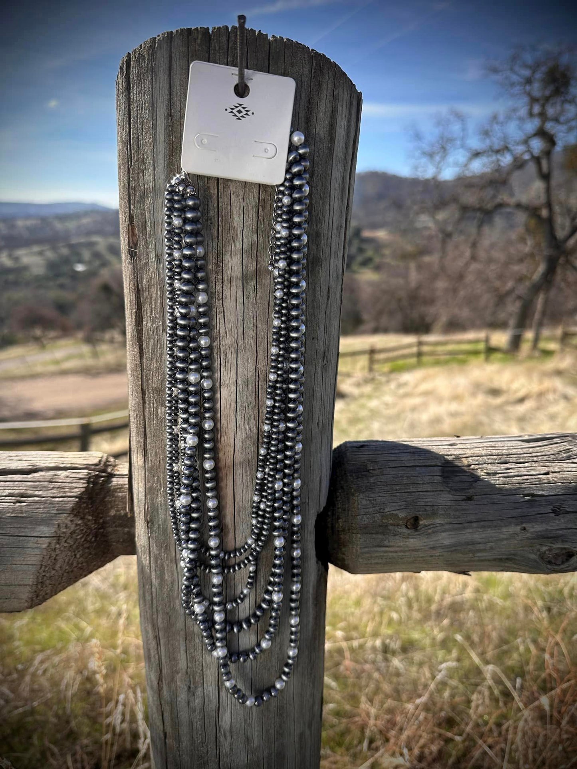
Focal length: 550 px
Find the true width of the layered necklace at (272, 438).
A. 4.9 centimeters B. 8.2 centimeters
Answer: B. 8.2 centimeters
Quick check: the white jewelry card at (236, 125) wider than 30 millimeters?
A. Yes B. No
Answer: A. Yes
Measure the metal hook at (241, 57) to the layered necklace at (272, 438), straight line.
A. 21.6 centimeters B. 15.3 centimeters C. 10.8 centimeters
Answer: A. 21.6 centimeters
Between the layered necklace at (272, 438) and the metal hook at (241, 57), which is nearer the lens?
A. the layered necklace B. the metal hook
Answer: B. the metal hook
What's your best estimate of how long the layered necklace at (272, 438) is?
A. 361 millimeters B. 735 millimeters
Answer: A. 361 millimeters
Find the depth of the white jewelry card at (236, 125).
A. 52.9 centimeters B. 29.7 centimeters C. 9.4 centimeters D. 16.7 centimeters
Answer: B. 29.7 centimeters
